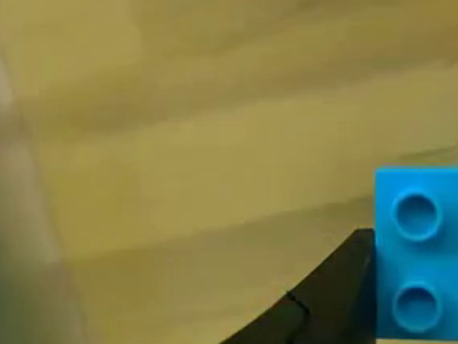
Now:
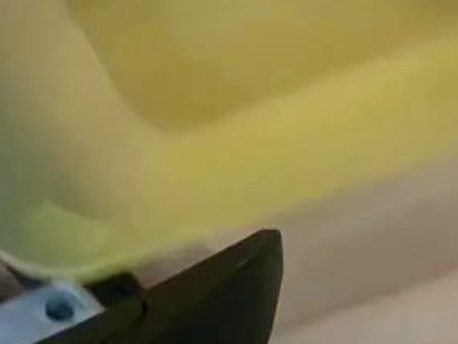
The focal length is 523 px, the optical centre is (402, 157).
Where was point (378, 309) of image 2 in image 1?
out of view
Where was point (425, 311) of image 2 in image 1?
out of view
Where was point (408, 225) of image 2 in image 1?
out of view
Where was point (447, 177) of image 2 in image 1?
out of view
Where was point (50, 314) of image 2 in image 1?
out of view
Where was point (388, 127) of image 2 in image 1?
out of view
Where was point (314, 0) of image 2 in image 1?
out of view
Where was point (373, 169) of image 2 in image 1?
out of view
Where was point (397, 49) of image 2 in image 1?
out of view
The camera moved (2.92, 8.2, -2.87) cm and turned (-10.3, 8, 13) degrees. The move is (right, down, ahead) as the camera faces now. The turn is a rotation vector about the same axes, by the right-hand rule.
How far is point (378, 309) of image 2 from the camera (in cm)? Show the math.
In image 1: out of view, so can't triangulate
Depth by eye ~ 21.8 cm
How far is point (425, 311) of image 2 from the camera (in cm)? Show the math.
In image 1: out of view, so can't triangulate
Depth by eye ~ 21.9 cm
